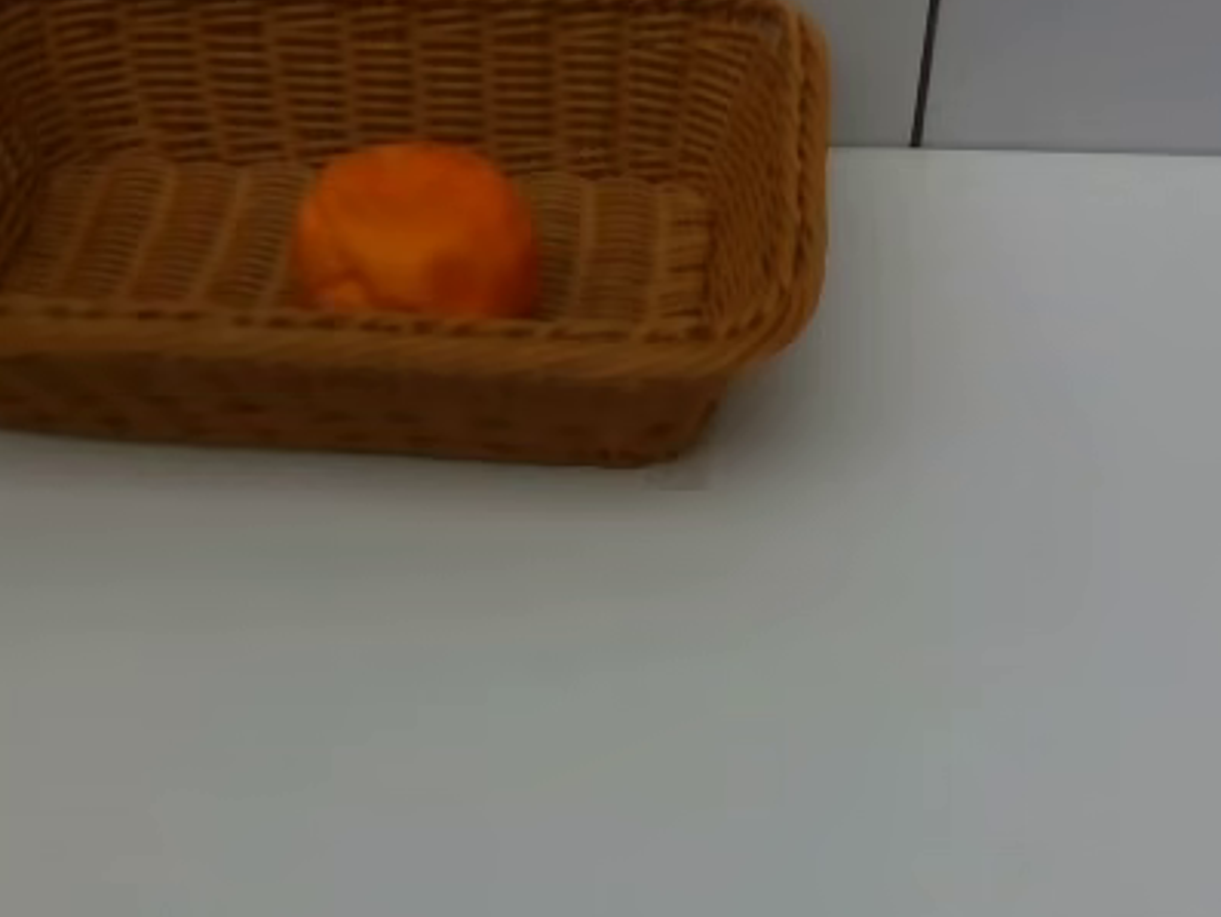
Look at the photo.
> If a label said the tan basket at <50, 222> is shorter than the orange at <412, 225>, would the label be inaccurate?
yes
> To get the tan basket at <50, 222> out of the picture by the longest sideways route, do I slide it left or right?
right
